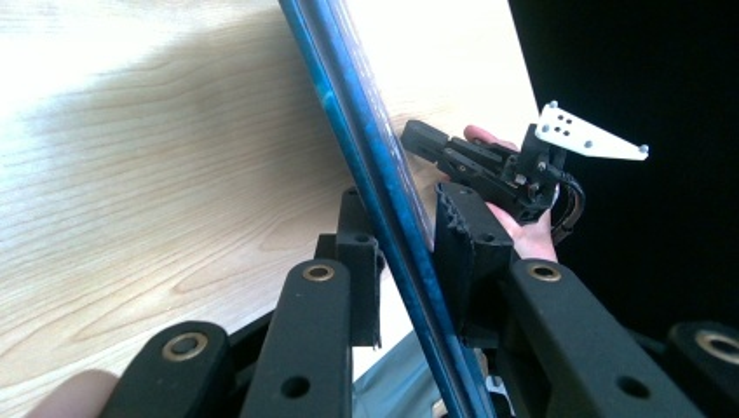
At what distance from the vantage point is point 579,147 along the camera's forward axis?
0.276 m

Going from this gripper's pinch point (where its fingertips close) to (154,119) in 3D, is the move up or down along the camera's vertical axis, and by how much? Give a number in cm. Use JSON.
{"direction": "up", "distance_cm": 5.6}

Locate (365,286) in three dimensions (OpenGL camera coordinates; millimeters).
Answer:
(-1, -17, -83)

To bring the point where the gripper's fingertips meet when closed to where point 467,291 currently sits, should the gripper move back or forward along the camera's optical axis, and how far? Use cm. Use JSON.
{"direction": "back", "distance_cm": 3.0}

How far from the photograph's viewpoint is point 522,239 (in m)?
0.324

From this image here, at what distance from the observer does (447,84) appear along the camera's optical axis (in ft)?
1.396

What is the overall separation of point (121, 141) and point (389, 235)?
0.195 metres

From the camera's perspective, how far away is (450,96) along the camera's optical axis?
0.426 meters

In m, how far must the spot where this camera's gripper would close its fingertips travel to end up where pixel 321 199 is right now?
0.192

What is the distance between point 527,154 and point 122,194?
0.279 m

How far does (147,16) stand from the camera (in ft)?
0.746

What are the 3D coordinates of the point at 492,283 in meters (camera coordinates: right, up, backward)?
(0.026, -0.016, -0.081)

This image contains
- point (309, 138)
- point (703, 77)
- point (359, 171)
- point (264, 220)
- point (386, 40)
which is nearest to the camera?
point (359, 171)

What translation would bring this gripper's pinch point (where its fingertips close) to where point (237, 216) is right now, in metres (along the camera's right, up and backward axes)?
(-0.098, -0.003, -0.140)

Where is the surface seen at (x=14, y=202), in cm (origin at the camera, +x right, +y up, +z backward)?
(-17.1, 0.3, -18.1)

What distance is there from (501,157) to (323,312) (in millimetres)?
316

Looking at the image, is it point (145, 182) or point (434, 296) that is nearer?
point (434, 296)

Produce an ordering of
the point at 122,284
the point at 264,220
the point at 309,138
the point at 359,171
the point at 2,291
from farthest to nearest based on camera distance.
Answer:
the point at 309,138 > the point at 264,220 > the point at 122,284 > the point at 2,291 > the point at 359,171

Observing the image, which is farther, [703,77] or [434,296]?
[703,77]

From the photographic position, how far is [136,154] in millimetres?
217

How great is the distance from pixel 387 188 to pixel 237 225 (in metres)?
0.188

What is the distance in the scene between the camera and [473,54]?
0.468m

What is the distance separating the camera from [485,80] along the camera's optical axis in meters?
0.480

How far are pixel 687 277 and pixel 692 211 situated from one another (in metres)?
0.133

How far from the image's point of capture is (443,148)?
332mm

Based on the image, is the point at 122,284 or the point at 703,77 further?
the point at 703,77
